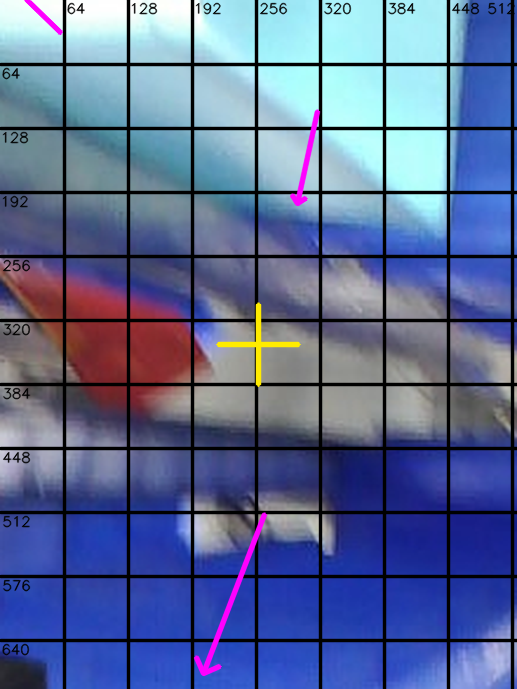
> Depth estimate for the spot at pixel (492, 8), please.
52.0 cm
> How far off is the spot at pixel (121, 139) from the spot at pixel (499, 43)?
19.9 cm
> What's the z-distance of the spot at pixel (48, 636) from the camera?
34.0 cm
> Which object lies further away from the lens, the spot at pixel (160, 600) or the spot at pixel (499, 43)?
the spot at pixel (499, 43)
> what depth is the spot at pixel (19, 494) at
43.3 cm
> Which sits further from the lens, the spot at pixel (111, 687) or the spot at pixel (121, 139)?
the spot at pixel (121, 139)
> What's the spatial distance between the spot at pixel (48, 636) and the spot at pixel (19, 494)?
10.1 cm
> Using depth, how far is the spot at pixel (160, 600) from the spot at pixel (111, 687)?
13.2 cm
